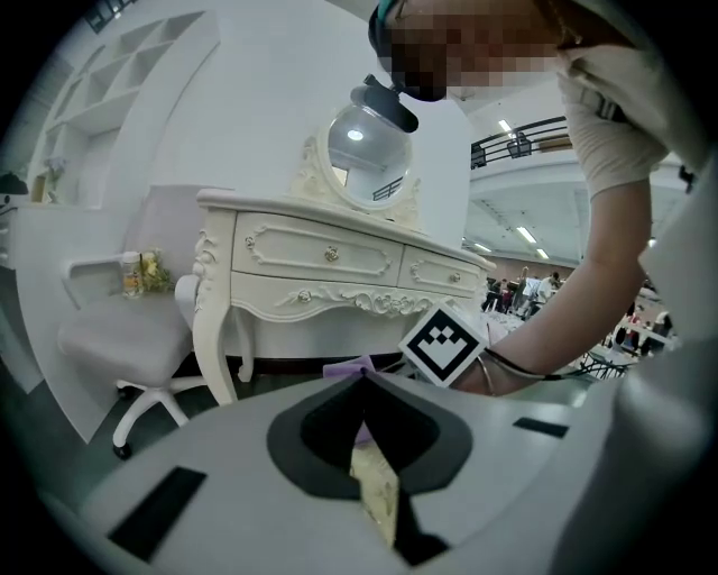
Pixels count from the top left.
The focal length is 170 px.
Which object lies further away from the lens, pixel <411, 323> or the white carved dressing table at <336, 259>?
Pixel <411, 323>
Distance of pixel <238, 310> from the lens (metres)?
About 0.593 m
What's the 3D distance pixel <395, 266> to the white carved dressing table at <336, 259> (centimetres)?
About 17.1 cm
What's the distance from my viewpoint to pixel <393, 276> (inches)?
About 17.5 in
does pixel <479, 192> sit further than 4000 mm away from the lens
No
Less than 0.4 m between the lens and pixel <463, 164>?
No
